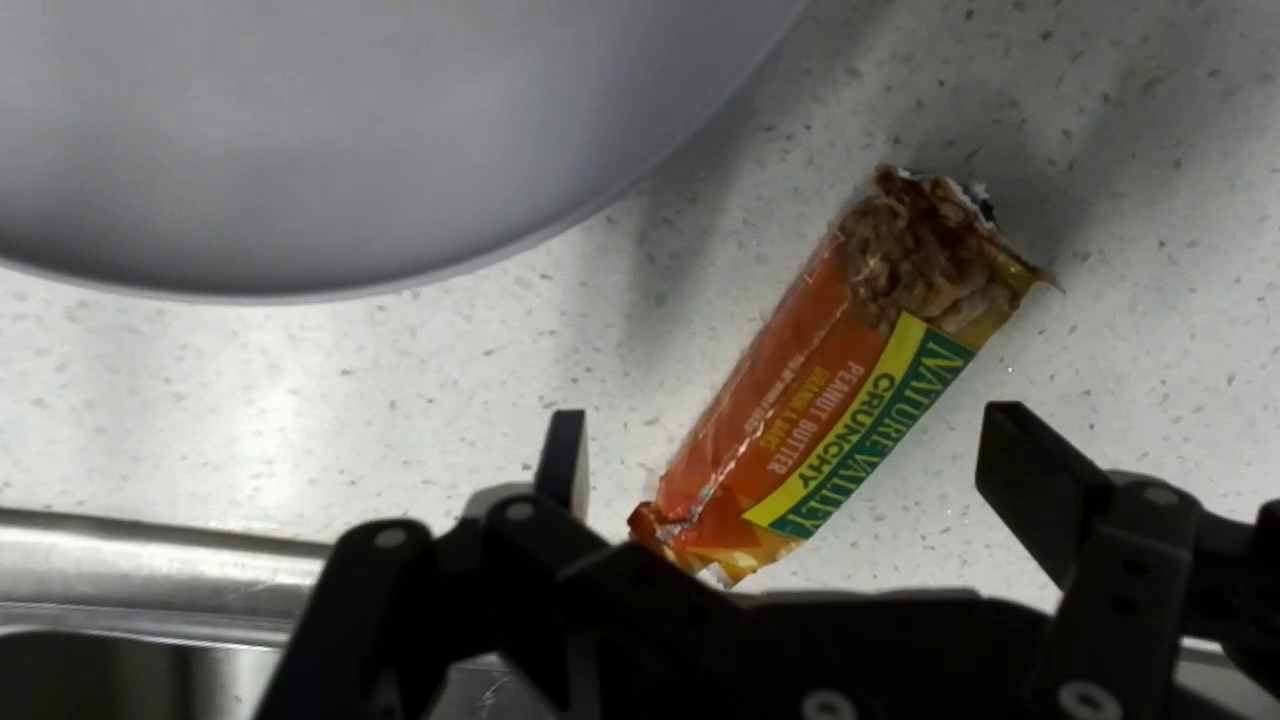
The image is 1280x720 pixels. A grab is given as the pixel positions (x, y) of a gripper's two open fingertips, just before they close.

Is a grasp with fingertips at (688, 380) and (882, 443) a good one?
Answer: Yes

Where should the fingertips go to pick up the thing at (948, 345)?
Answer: [[650, 355], [964, 405]]

